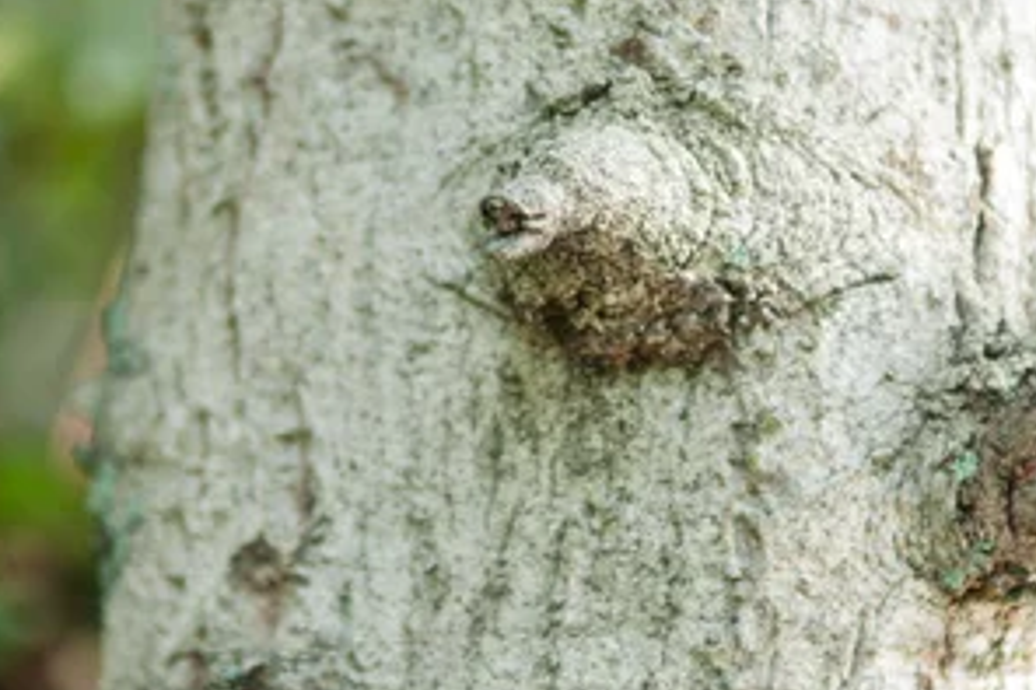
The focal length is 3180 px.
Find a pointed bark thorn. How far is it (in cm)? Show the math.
Position in the image: (610, 243)
Endpoints: (540, 145), (694, 359)
Size in pixels = √((694 - 540)² + (359 - 145)²) = 264 px
Real size ≈ 3.5 cm
Distance from the camera = focal length × real size / size in pixels = 3180 × 3.5 / 264 = 42.2 cm
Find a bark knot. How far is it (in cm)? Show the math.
Position in the image: (673, 222)
Endpoints: (484, 229), (883, 208)
Size in pixels = √((883 - 484)² + (229 - 208)²) = 400 px
Real size ≈ 5.4 cm
Distance from the camera = focal length × real size / size in pixels = 3180 × 5.4 / 400 = 42.9 cm
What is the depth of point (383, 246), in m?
0.45
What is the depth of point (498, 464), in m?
0.44
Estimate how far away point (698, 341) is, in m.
0.43
